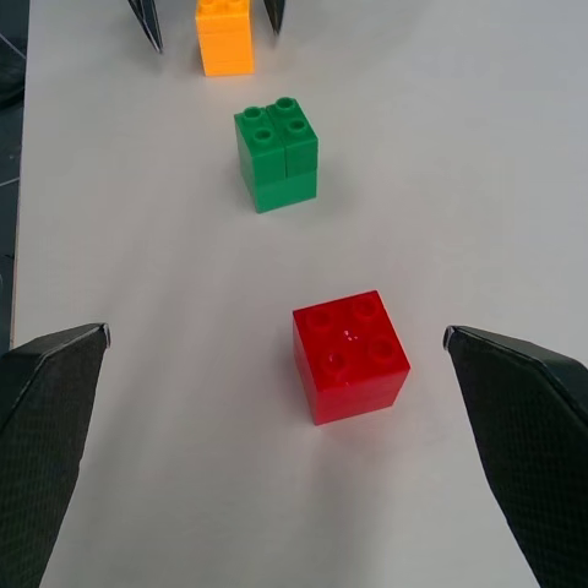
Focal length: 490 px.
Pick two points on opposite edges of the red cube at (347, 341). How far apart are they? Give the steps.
Actual size ≈ 4.0 cm
Edges: (337, 301), (365, 411)
Apparent size = sqrt((365 - 337)^2 + (411 - 301)^2) = 114 px
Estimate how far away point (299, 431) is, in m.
0.174
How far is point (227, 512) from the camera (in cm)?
16.0
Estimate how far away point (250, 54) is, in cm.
28.4
